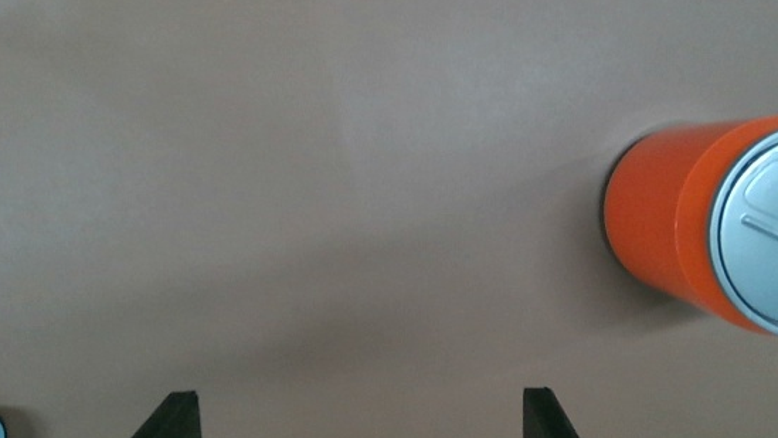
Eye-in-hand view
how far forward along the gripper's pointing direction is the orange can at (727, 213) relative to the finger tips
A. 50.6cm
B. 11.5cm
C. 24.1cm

C. 24.1cm

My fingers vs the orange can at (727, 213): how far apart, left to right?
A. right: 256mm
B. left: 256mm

A. right: 256mm

